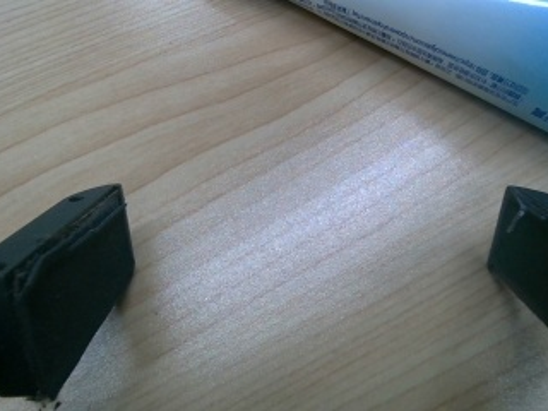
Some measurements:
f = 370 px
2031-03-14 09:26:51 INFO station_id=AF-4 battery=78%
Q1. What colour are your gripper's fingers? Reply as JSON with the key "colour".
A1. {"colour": "black"}

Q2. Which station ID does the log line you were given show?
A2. The station ID in the log line is AF-4.

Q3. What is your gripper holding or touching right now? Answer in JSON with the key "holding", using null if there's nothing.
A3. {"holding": null}

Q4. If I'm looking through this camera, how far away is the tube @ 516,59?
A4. 0.096 m

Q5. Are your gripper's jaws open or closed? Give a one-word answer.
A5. Open

